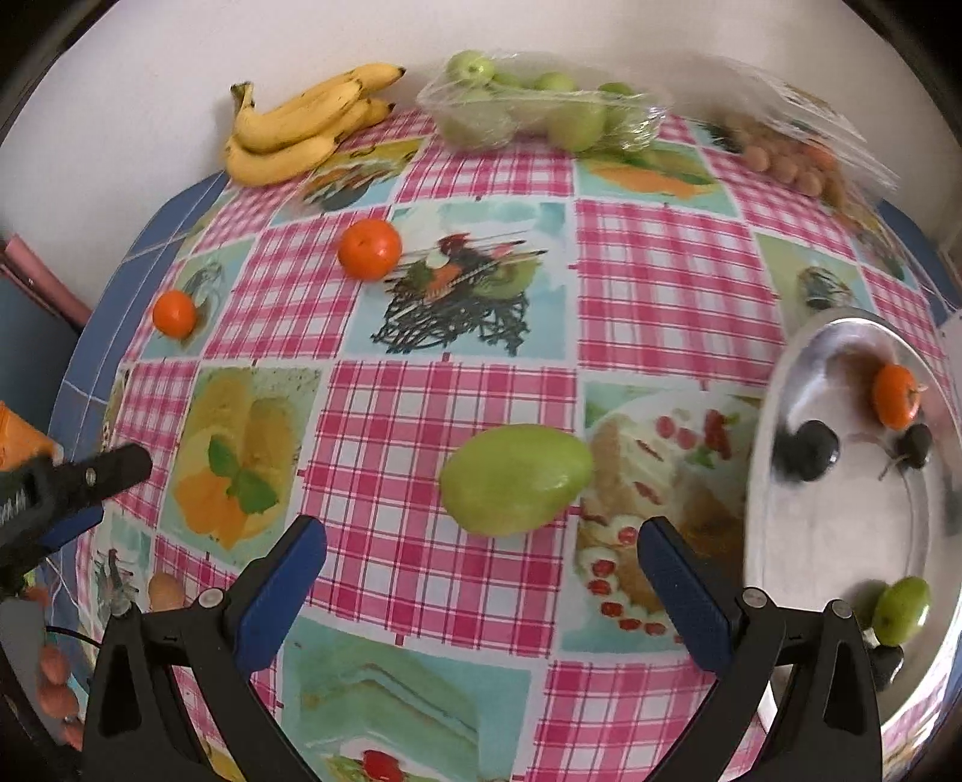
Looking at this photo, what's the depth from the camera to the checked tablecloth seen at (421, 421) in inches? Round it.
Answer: Maybe 6 inches.
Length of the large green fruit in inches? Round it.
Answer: Estimated 2 inches.
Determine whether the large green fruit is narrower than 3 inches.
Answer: yes
